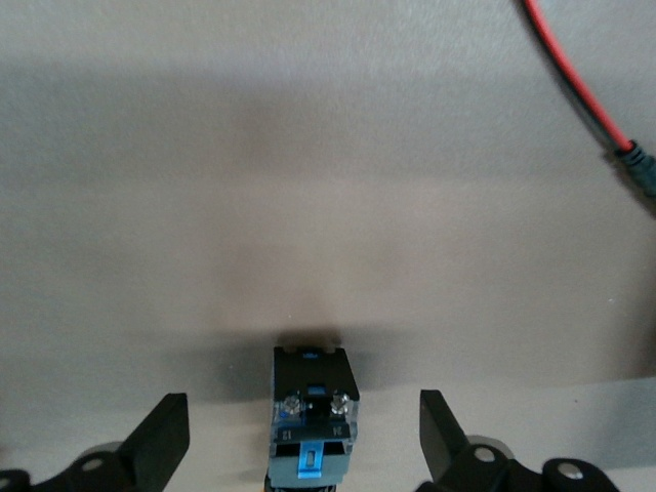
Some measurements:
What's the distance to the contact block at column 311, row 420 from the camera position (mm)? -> Roughly 137 millimeters.
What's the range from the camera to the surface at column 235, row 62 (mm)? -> 115 millimeters from the camera.
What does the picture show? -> A small black, grey and blue electrical component sits between two black gripper fingers on a plain grey surface, with a red cable at the upper right.
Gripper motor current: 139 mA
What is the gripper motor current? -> 139 mA
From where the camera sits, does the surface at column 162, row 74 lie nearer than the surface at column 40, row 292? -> Yes
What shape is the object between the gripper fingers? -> Roughly rectangular and blocky
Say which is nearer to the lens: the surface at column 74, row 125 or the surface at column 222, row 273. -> The surface at column 74, row 125, I think.
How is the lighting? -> Soft and uneven, with shadows
